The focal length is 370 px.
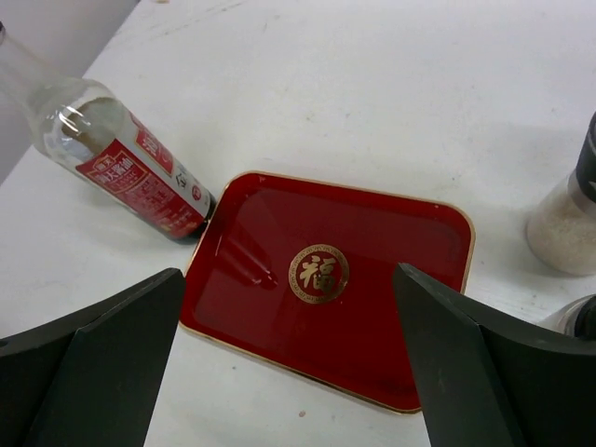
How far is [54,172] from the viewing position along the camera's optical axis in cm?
50.0

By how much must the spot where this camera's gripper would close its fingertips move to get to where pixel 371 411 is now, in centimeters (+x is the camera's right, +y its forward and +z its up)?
(5.8, 12.3, -11.9)

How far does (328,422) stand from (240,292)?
0.434 ft

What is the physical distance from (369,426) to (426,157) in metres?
0.24

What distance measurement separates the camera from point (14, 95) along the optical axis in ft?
0.75

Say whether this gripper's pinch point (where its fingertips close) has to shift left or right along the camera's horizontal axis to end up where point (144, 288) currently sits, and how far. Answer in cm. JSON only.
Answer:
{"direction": "left", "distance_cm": 4.4}

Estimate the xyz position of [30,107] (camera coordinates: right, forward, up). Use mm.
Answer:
(-174, 234, 77)

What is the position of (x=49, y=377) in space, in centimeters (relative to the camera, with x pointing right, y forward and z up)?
(-4.8, 7.0, -2.9)

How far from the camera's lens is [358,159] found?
0.37 meters

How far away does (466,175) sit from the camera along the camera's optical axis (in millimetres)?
332

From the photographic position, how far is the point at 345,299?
31.1cm

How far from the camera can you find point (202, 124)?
1.494 feet

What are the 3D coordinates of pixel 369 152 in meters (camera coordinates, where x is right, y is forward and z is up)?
(0.070, 0.371, 0.075)

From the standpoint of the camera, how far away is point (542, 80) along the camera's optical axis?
1.152ft

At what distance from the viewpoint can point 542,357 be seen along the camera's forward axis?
0.190 ft

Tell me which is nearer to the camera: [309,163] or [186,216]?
[186,216]

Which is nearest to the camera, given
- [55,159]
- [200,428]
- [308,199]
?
[55,159]

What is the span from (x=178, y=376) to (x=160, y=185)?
0.17 m

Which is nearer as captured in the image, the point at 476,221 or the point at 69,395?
the point at 69,395

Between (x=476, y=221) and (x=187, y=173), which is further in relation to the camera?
(x=187, y=173)

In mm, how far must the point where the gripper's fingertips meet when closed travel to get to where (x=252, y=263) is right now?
206

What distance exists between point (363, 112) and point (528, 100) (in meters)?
0.16

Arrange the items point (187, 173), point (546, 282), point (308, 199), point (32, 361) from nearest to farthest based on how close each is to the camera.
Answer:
point (32, 361)
point (546, 282)
point (187, 173)
point (308, 199)

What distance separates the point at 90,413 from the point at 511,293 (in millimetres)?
289

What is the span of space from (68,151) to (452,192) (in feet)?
1.00

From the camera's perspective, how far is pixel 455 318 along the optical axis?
0.09 metres

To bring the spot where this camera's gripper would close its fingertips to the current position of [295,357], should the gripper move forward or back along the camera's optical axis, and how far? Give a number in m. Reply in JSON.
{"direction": "forward", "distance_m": 0.153}
